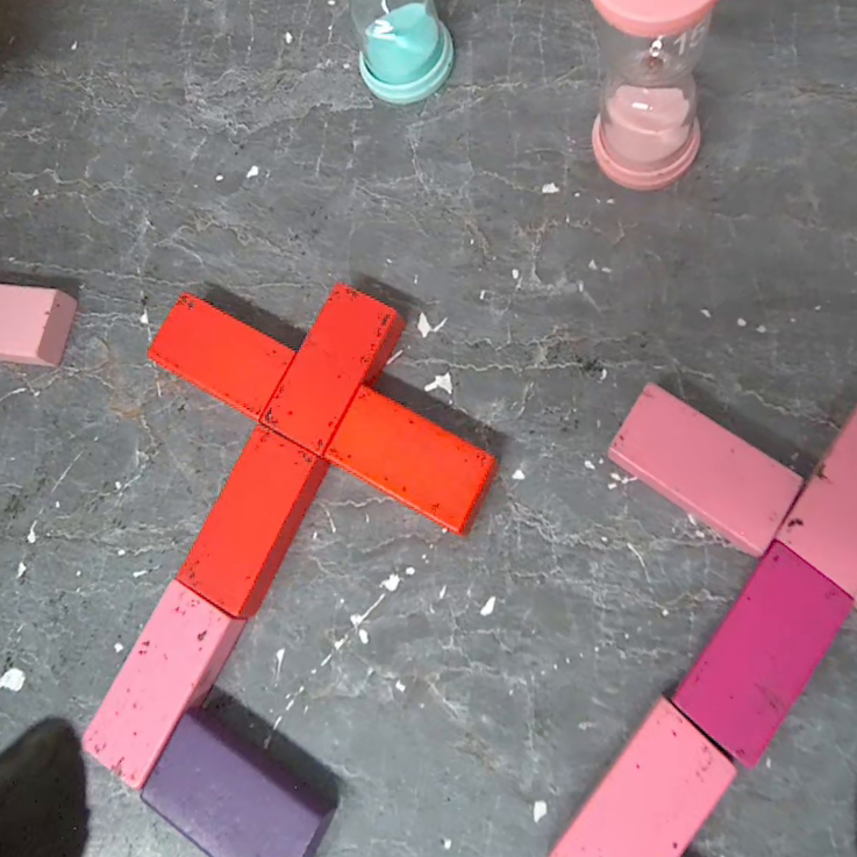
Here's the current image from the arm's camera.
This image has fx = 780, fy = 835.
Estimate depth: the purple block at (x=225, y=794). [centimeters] I'd say 26 centimeters.
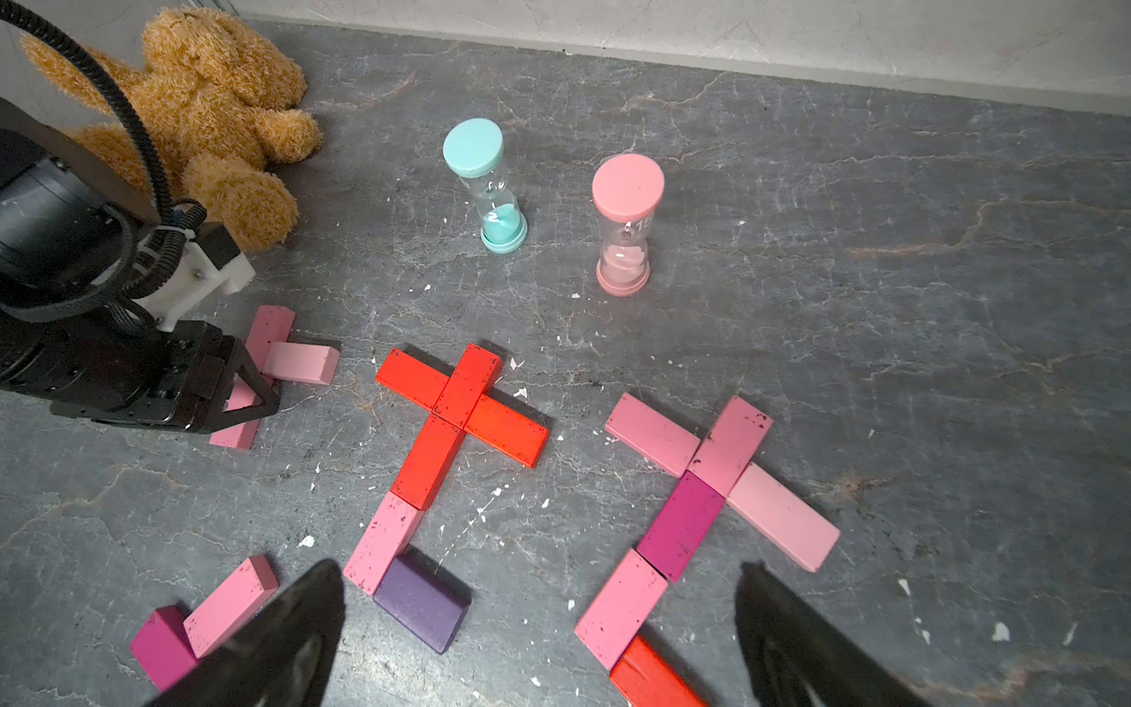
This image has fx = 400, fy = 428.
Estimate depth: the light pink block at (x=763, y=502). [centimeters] I'd say 25 centimeters.
